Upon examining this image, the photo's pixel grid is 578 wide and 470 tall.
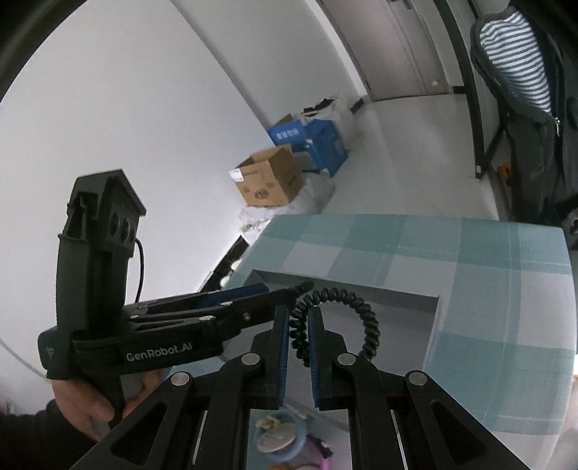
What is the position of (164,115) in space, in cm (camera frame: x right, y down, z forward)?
(-56.2, -54.8, 83.7)

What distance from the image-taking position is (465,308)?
151 mm

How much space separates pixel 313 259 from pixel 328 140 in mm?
1098

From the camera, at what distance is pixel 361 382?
2.35 inches

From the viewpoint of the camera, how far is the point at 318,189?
3.591ft

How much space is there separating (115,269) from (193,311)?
58 millimetres

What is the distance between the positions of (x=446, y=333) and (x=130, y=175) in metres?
1.08

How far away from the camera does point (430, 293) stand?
18.2 centimetres

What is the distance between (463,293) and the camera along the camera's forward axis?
6.32 inches

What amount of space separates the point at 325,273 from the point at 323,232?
0.234ft

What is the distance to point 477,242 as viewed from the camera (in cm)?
18.3

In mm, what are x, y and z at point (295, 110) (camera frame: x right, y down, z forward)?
(33, -852, 1414)

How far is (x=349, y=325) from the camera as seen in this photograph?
0.20m

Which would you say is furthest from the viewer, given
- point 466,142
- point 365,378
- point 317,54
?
point 317,54

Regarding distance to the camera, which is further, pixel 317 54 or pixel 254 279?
pixel 317 54

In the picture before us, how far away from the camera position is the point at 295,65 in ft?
4.48

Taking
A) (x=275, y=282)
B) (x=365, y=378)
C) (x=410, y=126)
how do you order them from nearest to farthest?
(x=365, y=378) < (x=275, y=282) < (x=410, y=126)

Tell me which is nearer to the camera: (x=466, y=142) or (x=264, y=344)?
(x=264, y=344)

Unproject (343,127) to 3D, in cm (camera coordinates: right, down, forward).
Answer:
(33.1, -68.0, 130.9)

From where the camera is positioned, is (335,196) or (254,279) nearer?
(254,279)

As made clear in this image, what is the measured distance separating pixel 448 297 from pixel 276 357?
0.17 m

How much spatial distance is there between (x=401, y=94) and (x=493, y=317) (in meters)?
2.40

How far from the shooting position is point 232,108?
1068 millimetres
